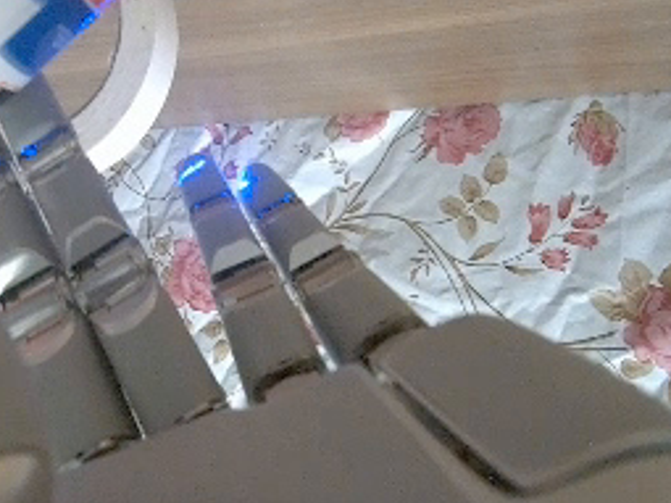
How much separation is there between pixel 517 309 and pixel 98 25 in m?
0.372

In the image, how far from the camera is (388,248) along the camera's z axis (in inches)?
21.54

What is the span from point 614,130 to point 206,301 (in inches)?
14.31

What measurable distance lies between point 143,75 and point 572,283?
1.258ft

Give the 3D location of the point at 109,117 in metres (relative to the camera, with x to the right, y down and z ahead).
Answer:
(-0.096, -0.053, 0.236)

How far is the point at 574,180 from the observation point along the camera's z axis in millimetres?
526

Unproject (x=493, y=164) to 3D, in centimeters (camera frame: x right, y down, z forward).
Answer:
(12.1, -6.5, 53.9)

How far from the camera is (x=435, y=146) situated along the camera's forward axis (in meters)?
0.552

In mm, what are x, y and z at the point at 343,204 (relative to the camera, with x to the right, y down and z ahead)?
(1, -40, 566)

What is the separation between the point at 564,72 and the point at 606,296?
15.5 cm

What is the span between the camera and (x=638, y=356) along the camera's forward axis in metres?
0.494

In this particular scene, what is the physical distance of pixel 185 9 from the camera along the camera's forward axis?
1.142 ft

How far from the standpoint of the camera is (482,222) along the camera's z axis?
1.745ft

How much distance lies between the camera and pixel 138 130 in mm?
247

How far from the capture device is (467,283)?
1.729 ft

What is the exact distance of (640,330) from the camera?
1.630 ft

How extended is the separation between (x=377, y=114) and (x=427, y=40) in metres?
0.152
